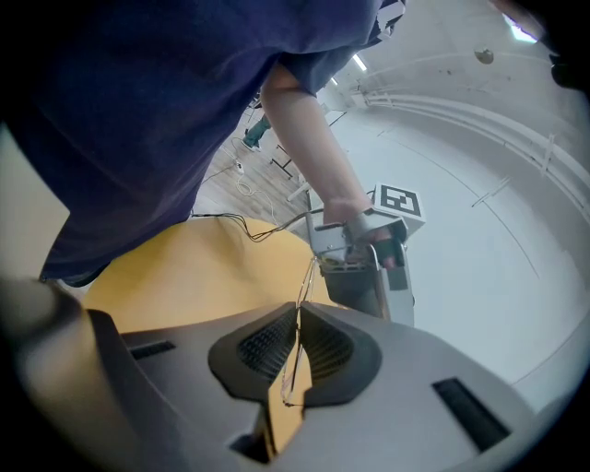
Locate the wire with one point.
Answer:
[300,294]

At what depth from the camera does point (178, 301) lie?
0.653 ft

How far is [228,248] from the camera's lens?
1.117ft

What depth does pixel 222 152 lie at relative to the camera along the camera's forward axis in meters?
1.981

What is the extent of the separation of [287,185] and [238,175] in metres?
1.271

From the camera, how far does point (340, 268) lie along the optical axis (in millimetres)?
193

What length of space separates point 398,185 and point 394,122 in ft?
6.800

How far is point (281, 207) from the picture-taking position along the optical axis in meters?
2.414

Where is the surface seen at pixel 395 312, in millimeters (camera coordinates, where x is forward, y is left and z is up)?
(104, -89, -71)

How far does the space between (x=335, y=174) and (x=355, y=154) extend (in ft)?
10.274

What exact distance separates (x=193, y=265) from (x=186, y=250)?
1.51 inches

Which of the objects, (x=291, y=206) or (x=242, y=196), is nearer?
(x=242, y=196)

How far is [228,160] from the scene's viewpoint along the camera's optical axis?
198.4 centimetres

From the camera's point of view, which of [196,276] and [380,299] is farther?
[196,276]

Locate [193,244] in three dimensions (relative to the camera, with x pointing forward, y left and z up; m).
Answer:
(0.274, 0.240, -0.020)

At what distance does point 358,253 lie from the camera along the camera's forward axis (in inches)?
6.68

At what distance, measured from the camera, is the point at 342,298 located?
0.180 m

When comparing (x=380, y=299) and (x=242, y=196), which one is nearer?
(x=380, y=299)
